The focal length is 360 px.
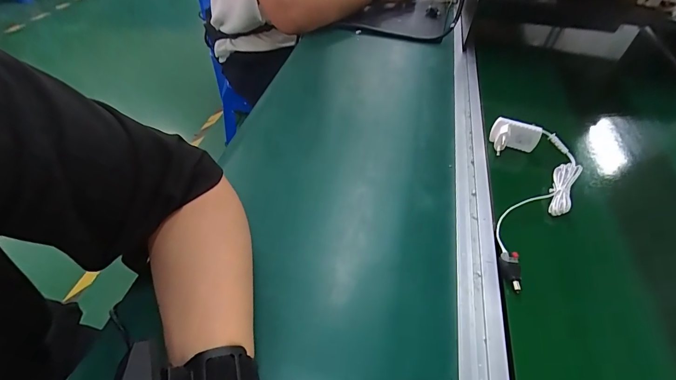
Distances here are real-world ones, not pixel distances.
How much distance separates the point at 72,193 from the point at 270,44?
93.3 centimetres

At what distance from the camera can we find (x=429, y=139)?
1.670ft

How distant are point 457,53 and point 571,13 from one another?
0.320 m

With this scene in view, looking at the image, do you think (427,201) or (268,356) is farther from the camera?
(427,201)

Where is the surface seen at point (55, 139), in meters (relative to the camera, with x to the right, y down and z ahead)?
(-0.169, -0.031, 0.214)

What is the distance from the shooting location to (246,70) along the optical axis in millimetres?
1054

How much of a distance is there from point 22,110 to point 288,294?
23.4 cm

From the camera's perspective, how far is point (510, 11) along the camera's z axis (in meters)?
0.670

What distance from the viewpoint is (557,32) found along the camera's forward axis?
1.260m

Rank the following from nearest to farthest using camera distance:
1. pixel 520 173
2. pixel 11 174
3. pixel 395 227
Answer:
pixel 11 174, pixel 395 227, pixel 520 173

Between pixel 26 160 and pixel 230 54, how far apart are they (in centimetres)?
94.2

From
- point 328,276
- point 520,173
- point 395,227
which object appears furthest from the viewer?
point 520,173

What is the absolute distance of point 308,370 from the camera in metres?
0.302

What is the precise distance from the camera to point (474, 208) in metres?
0.424

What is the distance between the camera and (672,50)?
65.5 cm

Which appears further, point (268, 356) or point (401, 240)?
point (401, 240)

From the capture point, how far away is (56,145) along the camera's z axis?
0.215 metres

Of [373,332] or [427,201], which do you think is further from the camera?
[427,201]

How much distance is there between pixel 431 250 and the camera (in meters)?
0.365

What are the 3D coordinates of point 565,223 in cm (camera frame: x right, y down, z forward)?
(26.6, 3.9, 41.7)

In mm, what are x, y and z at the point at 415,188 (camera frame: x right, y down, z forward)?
(93, -1, 430)

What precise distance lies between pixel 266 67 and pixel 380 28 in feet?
1.238

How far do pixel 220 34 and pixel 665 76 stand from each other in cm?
106.1
